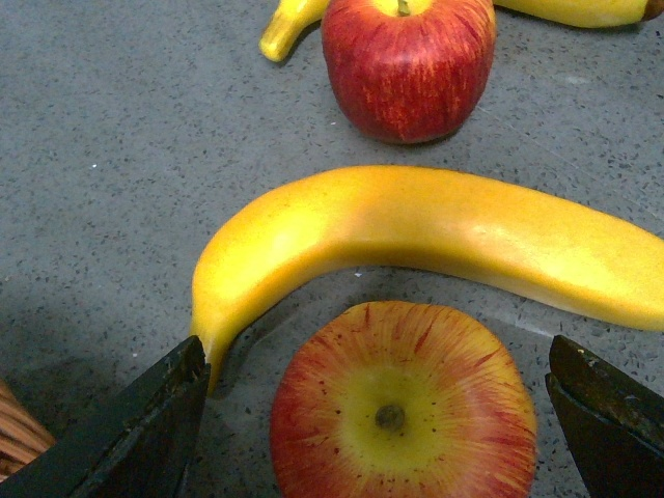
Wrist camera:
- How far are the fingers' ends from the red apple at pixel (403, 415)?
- About 1.9 cm straight-line.
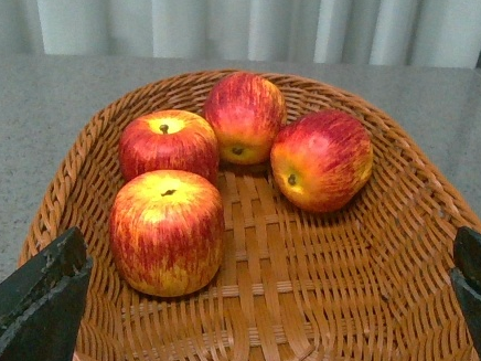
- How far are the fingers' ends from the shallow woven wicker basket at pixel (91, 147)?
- About 23.4 cm straight-line.
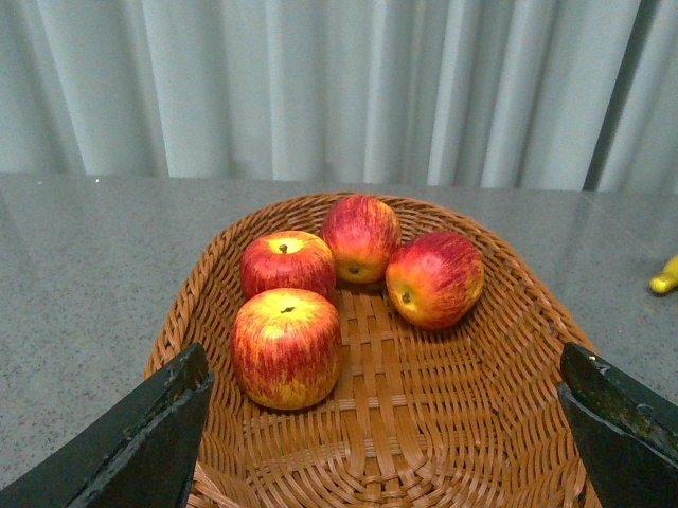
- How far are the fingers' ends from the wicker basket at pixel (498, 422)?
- About 19.0 cm straight-line.
